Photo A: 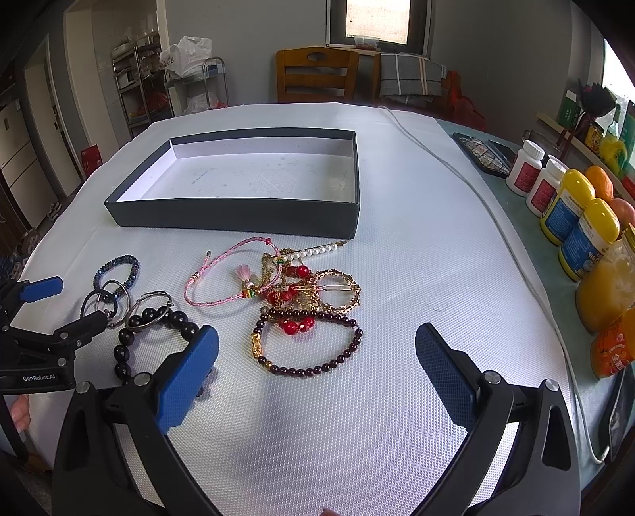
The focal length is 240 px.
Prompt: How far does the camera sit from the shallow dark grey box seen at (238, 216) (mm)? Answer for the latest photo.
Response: 211 mm

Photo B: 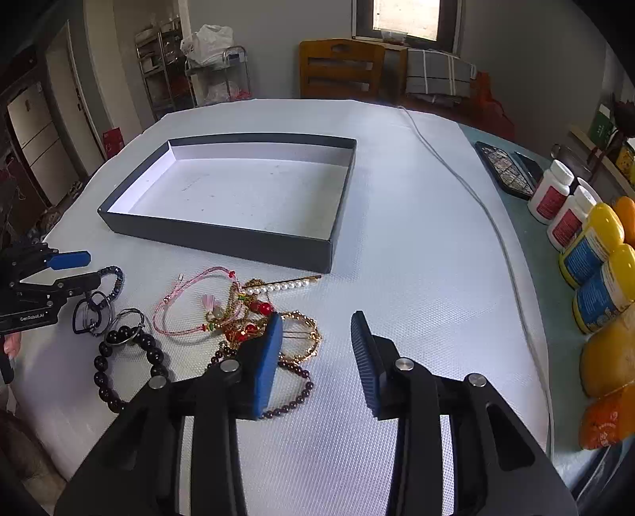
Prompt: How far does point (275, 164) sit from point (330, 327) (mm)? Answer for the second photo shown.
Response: 225 mm

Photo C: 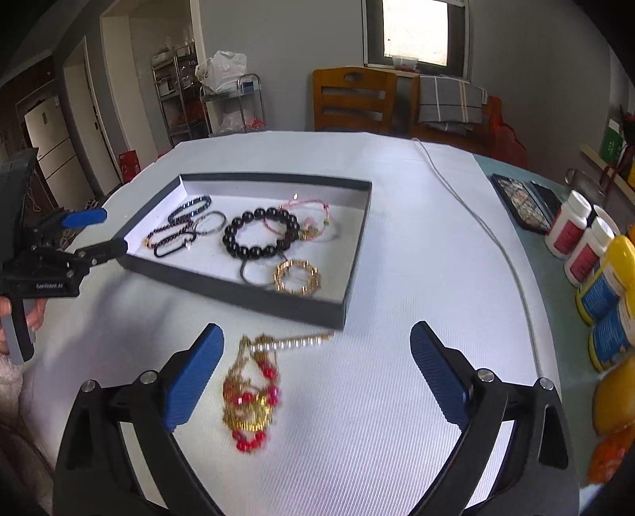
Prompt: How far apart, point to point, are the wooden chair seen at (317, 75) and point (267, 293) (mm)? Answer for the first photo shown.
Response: 1197 mm

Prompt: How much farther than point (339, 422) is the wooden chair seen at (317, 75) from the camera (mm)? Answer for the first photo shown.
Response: 814 mm

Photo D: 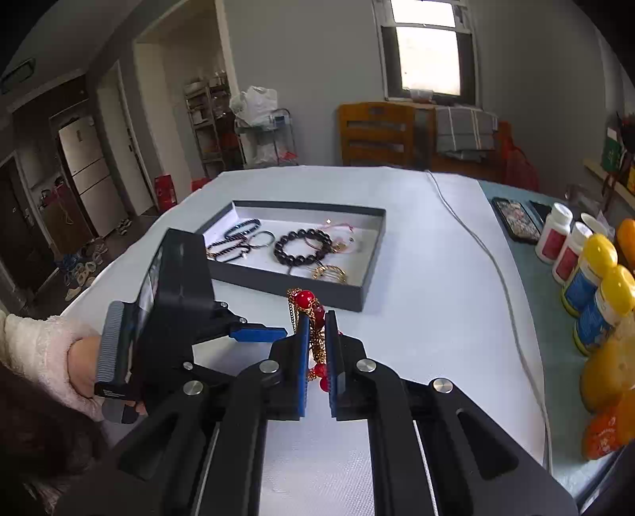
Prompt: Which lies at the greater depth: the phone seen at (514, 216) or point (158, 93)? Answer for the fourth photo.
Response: Point (158, 93)

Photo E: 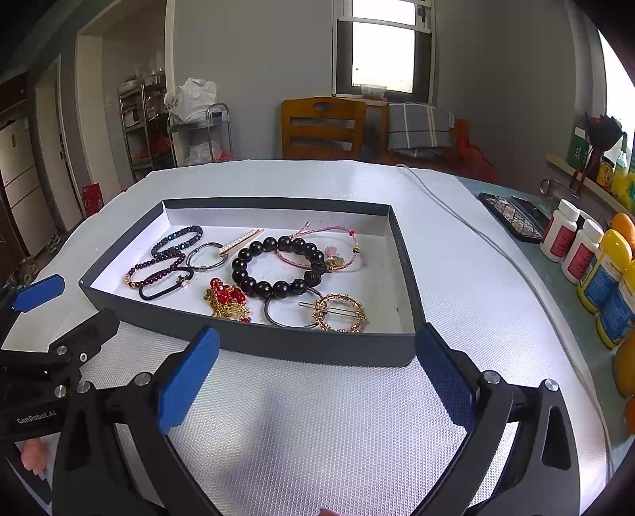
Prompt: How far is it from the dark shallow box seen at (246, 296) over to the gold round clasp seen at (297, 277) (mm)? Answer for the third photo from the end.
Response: 56 mm

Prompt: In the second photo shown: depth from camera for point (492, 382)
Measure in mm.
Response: 135 mm

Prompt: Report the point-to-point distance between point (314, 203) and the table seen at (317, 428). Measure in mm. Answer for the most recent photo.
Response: 217 mm

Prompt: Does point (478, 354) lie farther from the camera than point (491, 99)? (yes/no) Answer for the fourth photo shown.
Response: No

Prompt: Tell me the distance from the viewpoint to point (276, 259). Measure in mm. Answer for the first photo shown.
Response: 202 mm

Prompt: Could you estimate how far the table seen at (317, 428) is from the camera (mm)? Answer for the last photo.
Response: 120 mm

